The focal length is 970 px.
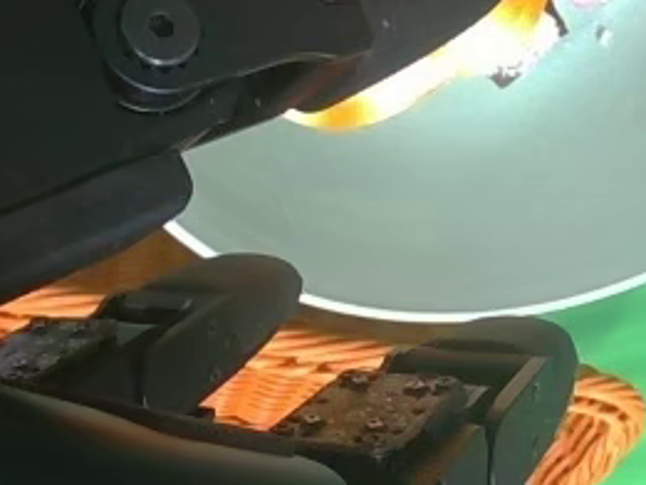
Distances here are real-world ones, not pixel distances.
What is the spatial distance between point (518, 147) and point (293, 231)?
0.083 metres

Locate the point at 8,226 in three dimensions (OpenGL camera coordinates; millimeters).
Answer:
(-25, 1, -76)

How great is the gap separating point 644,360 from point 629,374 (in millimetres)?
13

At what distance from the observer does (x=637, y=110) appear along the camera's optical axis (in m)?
0.306

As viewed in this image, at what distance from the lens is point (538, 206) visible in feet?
1.039

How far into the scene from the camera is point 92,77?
0.080 m

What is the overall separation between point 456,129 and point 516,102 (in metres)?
0.022

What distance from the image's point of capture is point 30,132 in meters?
0.077

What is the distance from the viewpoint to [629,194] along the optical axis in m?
0.303

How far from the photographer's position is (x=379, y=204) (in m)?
0.318

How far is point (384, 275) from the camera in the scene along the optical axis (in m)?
0.306

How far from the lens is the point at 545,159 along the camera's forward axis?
0.319 meters

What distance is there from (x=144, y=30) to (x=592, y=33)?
256 mm

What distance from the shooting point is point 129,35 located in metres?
0.079

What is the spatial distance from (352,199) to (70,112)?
0.238 metres

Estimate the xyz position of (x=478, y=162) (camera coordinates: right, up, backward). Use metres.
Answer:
(0.053, 0.027, -0.325)

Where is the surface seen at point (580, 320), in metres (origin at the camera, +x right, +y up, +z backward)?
(0.117, -0.036, -0.434)
